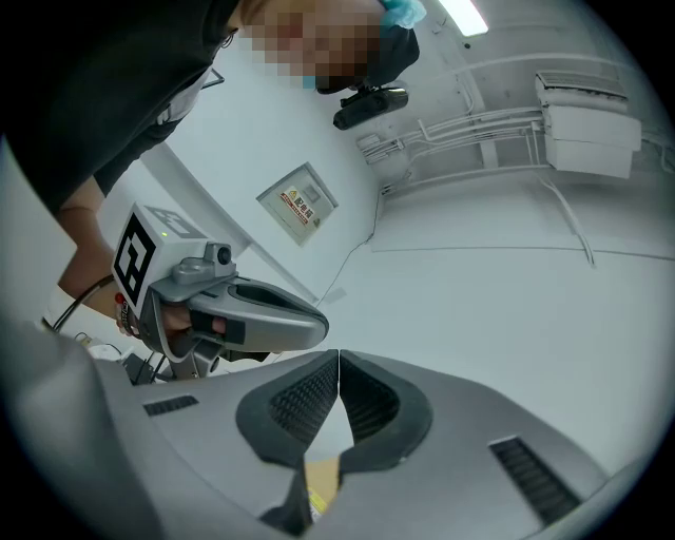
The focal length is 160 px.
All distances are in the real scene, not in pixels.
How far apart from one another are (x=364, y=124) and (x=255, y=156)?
1.23m

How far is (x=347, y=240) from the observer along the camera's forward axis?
1432 millimetres

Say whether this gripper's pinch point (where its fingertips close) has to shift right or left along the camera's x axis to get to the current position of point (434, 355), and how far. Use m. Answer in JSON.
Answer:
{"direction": "right", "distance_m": 0.461}

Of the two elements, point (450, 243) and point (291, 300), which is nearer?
point (291, 300)

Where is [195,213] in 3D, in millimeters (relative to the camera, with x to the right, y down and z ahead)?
(-889, -345, 758)

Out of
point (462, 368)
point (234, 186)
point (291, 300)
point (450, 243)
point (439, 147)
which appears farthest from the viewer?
point (439, 147)

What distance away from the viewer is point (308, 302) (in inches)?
48.21

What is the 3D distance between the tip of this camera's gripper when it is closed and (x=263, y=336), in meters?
0.05

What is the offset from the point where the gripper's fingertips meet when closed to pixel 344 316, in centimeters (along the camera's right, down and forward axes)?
(4.2, 29.6, 103.1)

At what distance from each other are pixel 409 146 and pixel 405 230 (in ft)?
3.00

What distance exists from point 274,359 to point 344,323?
59.7cm

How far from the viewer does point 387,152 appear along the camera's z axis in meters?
1.45

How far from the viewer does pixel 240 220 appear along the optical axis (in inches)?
33.23

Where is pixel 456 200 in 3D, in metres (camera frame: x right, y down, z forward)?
(1.088, -0.639, 1.227)

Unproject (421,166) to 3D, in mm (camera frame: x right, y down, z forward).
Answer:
(881, -1113, 1432)

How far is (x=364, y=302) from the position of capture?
1129mm

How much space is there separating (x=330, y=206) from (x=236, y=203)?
0.76 m

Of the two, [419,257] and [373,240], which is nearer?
[419,257]

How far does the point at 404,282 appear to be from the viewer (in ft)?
3.43

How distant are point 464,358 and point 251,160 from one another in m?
1.62

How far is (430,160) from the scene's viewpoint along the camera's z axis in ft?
4.46

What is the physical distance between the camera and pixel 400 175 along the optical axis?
5.230ft

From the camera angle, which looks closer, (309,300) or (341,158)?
(309,300)

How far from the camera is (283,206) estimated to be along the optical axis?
3.444 ft

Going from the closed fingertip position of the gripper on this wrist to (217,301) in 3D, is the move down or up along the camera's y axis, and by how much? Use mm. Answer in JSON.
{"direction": "up", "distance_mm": 28}

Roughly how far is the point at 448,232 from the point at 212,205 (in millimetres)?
1660

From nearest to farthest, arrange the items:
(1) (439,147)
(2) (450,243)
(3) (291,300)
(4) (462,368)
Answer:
(3) (291,300)
(4) (462,368)
(2) (450,243)
(1) (439,147)
